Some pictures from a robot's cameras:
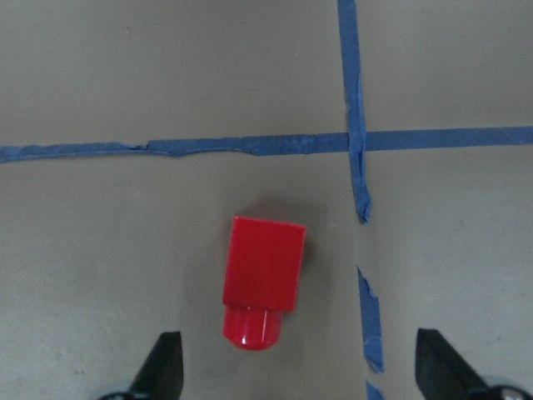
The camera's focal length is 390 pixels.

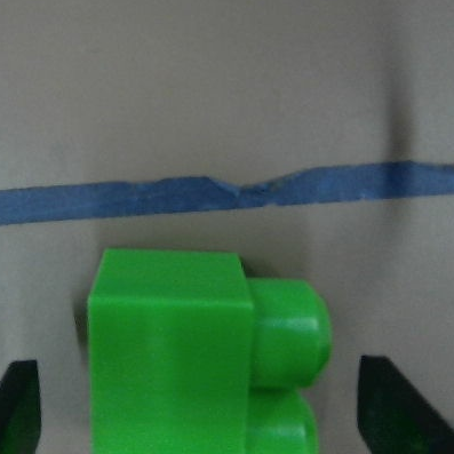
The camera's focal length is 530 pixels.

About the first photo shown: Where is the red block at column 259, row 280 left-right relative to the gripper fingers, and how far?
left by 1.5 centimetres
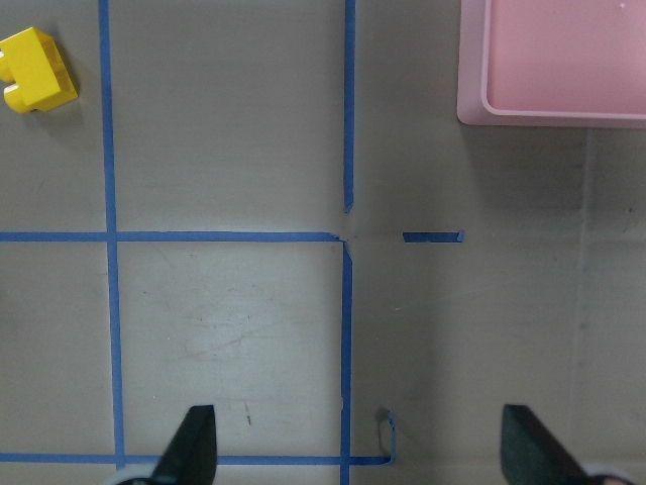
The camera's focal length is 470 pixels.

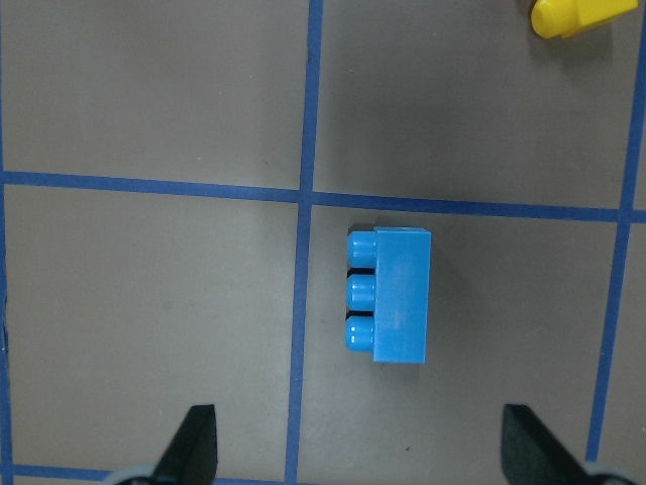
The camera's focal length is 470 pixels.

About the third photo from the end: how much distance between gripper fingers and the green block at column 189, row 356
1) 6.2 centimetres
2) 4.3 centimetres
2
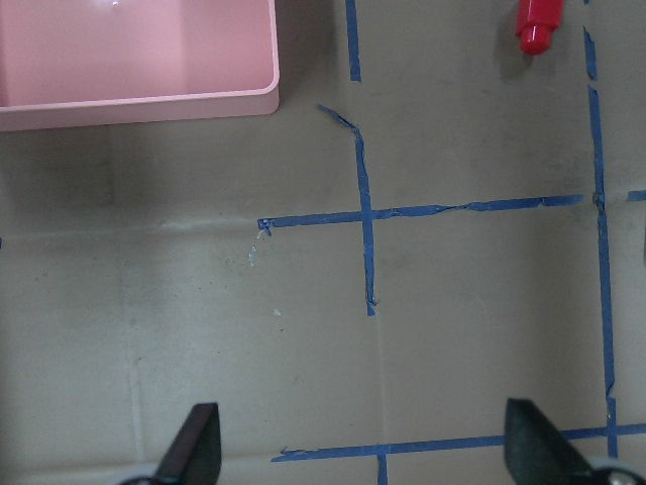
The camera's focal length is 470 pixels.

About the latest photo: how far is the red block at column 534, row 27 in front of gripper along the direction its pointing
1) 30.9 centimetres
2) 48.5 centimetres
1
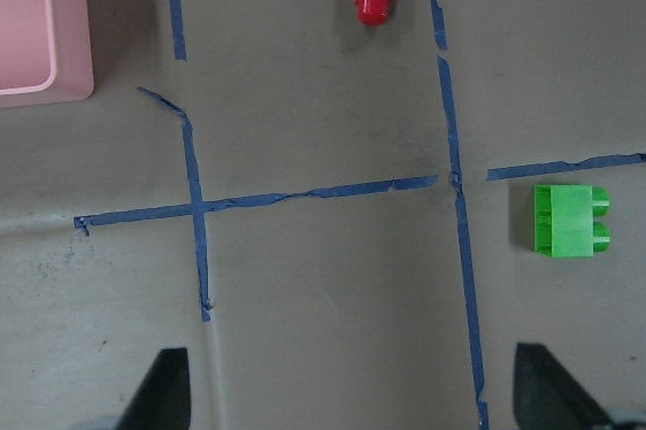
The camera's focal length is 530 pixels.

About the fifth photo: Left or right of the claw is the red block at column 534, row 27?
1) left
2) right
2
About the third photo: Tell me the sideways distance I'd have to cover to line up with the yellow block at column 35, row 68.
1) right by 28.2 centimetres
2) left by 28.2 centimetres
2
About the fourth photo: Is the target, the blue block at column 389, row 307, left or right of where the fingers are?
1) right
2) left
1
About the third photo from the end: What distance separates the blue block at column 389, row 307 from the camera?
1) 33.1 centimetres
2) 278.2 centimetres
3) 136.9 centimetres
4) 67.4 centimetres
1
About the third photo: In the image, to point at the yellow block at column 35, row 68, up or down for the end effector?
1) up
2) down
1
